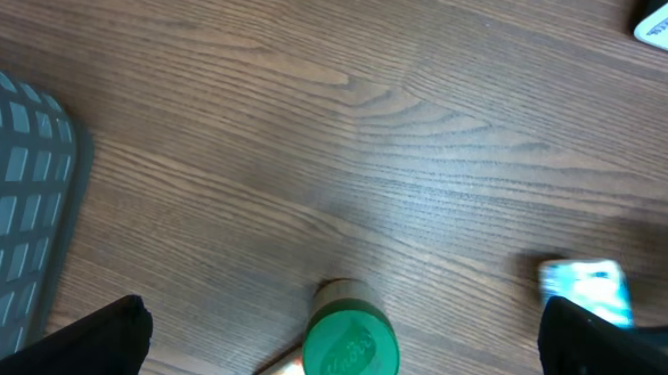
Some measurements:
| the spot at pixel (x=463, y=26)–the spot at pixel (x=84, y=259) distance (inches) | 15.7 |
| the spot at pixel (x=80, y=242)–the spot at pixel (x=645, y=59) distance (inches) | 20.9 |
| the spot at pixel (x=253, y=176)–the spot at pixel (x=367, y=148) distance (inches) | 4.1 |
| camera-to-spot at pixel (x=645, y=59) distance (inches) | 12.8 |
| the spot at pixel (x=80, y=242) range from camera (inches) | 13.0 |
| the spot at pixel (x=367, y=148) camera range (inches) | 12.9 |
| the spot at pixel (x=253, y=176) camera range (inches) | 12.9 |
